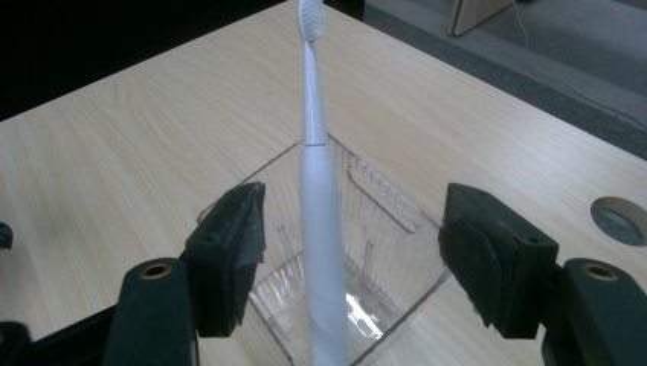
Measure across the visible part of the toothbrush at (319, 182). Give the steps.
Real span ≈ 2.2 cm
Edges: (299, 184), (337, 182)
Apparent span = sqrt((337 - 299)^2 + (184 - 182)^2) = 38 px
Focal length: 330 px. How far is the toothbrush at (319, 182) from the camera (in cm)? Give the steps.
Distance from the camera = focal length * real span / apparent span = 330 * 2.2 / 38 = 19.1 cm
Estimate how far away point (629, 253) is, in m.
0.265
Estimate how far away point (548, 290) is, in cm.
6.6
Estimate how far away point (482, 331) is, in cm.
23.6
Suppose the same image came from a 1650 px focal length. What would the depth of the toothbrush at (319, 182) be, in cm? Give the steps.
Distance from the camera = focal length * real span / apparent span = 1650 * 2.2 / 38 = 95.5 cm
